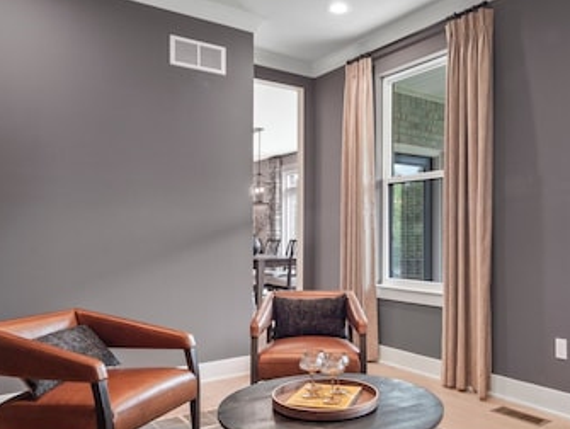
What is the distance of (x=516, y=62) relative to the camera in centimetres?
343

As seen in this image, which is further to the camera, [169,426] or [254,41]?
[254,41]

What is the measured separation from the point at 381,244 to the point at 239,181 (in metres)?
1.40

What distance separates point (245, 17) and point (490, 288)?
2884mm

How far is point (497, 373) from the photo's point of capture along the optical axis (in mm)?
3471

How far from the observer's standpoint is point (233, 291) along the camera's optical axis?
4424mm

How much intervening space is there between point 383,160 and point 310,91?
1.35m

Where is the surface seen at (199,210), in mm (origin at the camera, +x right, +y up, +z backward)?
(-628, 28, -4306)

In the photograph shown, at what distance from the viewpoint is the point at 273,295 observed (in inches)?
143

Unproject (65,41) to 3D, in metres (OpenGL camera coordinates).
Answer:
(-1.42, 1.15, -3.88)

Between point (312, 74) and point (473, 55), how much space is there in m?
2.26

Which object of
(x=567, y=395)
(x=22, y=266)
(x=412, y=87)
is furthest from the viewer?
(x=412, y=87)

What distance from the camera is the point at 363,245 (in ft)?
15.4

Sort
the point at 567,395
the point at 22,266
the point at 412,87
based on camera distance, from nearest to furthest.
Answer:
the point at 567,395
the point at 22,266
the point at 412,87

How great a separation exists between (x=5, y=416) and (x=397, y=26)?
12.5 feet

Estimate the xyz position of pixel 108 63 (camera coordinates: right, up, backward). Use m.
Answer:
(-1.20, 1.05, -4.01)

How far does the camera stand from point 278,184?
36.2ft

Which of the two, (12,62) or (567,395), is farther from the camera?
(12,62)

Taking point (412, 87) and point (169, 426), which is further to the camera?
point (412, 87)

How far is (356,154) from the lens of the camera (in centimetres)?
481

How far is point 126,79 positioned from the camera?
4070 mm

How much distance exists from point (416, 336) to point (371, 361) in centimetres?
55

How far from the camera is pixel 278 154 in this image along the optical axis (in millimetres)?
10912
